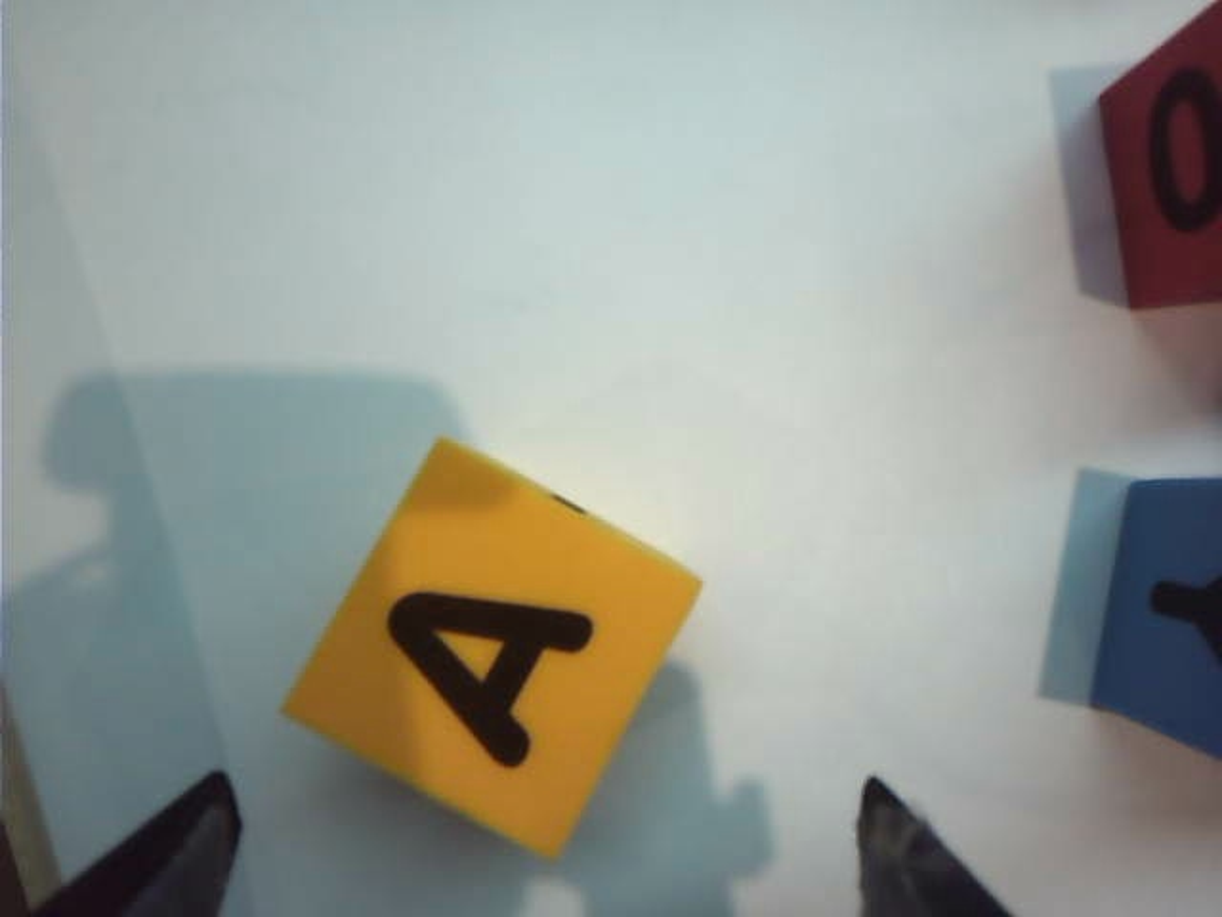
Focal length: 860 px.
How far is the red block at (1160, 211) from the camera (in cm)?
17.0
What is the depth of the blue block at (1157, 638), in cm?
17.9
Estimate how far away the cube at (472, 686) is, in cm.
13.4
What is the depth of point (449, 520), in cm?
13.7
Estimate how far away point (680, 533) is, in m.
0.188
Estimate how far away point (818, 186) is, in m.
0.193
